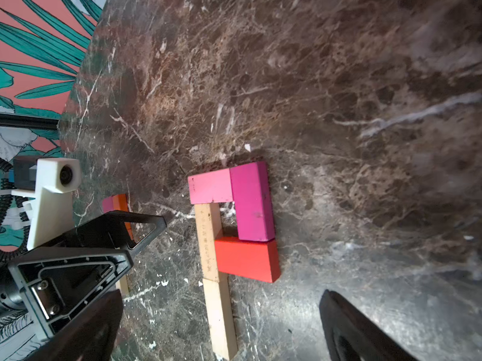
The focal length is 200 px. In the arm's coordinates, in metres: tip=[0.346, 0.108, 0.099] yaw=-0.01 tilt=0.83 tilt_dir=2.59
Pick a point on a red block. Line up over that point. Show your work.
Red block: pixel (246, 258)
Going straight down, the gripper lands at: (297, 248)
Error right in the picture ≈ -0.038 m
Error up in the picture ≈ -0.014 m
Picture right, in the arm's axes = (cos(yaw), sin(yaw)) = (cos(-0.01), sin(-0.01)) = (1.000, -0.010)
Picture up, in the arm's axes = (-sin(yaw), cos(yaw)) = (0.010, 1.000)
Move = error right × picture right + error up × picture up = -0.038 × (1.000, -0.010) + (-0.014) × (0.010, 1.000) = (-0.038, -0.014) m
New position = tip + move = (0.346, 0.108) + (-0.038, -0.014) = (0.308, 0.094) m
Length of the move = √((-0.038)² + (-0.014)²) = 0.040 m
Lined up to begin with (within 0.02 m)? 0.040 ≥ 0.02, so no
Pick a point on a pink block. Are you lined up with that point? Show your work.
Pink block: pixel (250, 188)
Going straight down, the gripper lands at: (297, 248)
Error right in the picture ≈ -0.033 m
Error up in the picture ≈ 0.043 m
Picture right, in the arm's axes = (cos(yaw), sin(yaw)) = (cos(-0.01), sin(-0.01)) = (1.000, -0.010)
Picture up, in the arm's axes = (-sin(yaw), cos(yaw)) = (0.010, 1.000)
Move = error right × picture right + error up × picture up = -0.033 × (1.000, -0.010) + 0.043 × (0.010, 1.000) = (-0.033, 0.043) m
New position = tip + move = (0.346, 0.108) + (-0.033, 0.043) = (0.313, 0.151) m
Length of the move = √((-0.033)² + 0.043²) = 0.054 m
Lined up (within 0.02 m)? 0.054 ≥ 0.02, so no
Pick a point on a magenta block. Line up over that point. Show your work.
Magenta block: pixel (108, 202)
Going straight down, the gripper lands at: (297, 248)
Error right in the picture ≈ -0.365 m
Error up in the picture ≈ -0.005 m, after correcting for the viewing angle (in raw pixels, the point is above the landing spot)
Picture right, in the arm's axes = (cos(yaw), sin(yaw)) = (cos(-0.01), sin(-0.01)) = (1.000, -0.010)
Picture up, in the arm's axes = (-sin(yaw), cos(yaw)) = (0.010, 1.000)
Move = error right × picture right + error up × picture up = -0.365 × (1.000, -0.010) + (-0.005) × (0.010, 1.000) = (-0.365, -0.001) m
New position = tip + move = (0.346, 0.108) + (-0.365, -0.001) = (-0.019, 0.107) m
Length of the move = √((-0.365)² + (-0.001)²) = 0.365 m
Lined up to begin with (within 0.02 m)? 0.365 ≥ 0.02, so no
